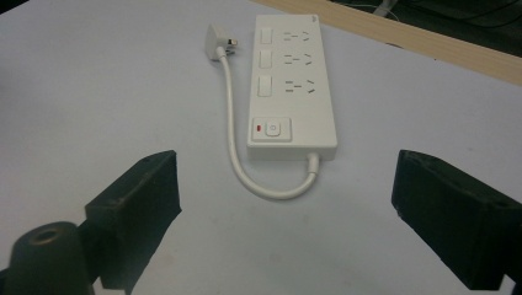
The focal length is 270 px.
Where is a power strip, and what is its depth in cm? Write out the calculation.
Location: (291, 118)
Edge pixels: (251, 87), (328, 87)
Span in pixels = 328 - 251 = 77 px
Real span ≈ 8.2 cm
Distance from the camera = focal length * real span / span in pixels = 270 * 8.2 / 77 = 28.8 cm
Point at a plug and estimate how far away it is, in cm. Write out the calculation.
Location: (218, 39)
Edge pixels: (206, 42), (236, 42)
Span in pixels = 236 - 206 = 30 px
Real span ≈ 3.9 cm
Distance from the camera = focal length * real span / span in pixels = 270 * 3.9 / 30 = 35.1 cm
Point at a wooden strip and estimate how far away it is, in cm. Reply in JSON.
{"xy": [499, 64], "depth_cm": 35.5}
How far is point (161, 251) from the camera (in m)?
0.224
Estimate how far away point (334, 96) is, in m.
0.313
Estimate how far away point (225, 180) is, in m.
0.258
